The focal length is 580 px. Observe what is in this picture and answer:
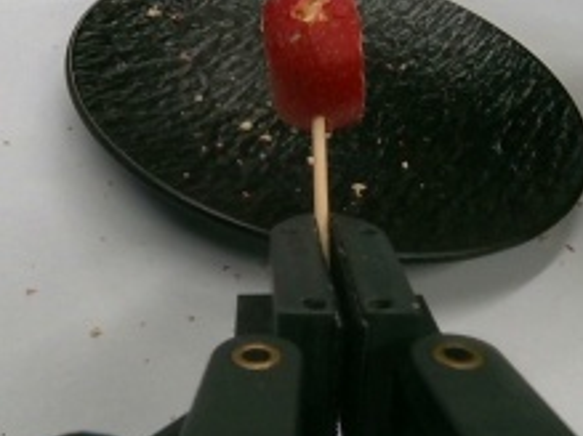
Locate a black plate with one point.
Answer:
(483,139)

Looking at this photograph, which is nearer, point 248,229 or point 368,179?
point 248,229

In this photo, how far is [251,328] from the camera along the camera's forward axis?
84mm

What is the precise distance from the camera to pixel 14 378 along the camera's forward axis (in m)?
0.143

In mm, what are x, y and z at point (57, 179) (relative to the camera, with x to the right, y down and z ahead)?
(-81, -13, 196)

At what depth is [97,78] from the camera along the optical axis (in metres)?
0.207

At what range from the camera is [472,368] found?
67 millimetres

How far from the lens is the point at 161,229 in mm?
188

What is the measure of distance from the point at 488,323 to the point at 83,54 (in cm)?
17.0

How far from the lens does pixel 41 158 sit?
202 mm

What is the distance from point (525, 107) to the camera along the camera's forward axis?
9.91 inches

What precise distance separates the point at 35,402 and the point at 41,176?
0.279 ft

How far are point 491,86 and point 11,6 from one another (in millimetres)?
227

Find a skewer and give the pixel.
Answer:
(318, 174)

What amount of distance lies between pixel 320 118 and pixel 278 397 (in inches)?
1.99

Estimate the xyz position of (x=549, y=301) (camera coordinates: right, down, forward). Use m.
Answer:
(0.087, 0.028, 0.197)

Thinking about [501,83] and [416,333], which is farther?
[501,83]

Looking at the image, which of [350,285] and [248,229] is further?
[248,229]

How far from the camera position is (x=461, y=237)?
0.597 ft
